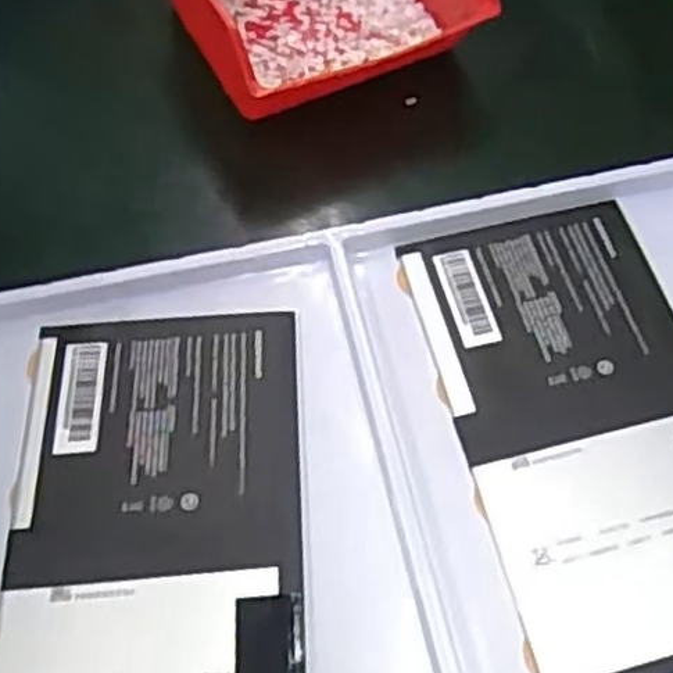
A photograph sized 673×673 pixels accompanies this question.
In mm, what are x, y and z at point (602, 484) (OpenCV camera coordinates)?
(88, 49, 310)

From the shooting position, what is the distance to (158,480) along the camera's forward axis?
1.059 ft

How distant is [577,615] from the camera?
0.955 ft

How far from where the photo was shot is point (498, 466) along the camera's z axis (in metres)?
0.32

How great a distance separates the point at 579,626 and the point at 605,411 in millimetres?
74

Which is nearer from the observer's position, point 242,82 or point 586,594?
point 586,594

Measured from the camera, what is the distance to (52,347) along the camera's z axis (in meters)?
0.35

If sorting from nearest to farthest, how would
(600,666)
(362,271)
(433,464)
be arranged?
(600,666), (433,464), (362,271)

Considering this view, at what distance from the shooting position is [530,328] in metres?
0.34

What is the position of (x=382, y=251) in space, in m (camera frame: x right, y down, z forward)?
(0.018, -0.033, 0.370)

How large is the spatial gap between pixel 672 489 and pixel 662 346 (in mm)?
56

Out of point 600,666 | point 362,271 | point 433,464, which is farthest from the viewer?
point 362,271

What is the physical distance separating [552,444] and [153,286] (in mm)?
160

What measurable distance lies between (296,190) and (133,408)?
18.9 cm

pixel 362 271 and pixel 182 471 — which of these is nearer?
pixel 182 471

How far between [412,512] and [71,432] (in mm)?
119

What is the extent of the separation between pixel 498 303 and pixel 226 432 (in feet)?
0.36

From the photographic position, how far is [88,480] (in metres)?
0.33

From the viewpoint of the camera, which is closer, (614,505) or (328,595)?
(614,505)

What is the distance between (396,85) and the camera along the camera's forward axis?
0.44 metres

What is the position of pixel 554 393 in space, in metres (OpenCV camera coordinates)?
(0.077, 0.020, 0.330)

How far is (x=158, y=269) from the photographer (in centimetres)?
36.3

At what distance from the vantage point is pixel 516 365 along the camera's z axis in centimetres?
33.7
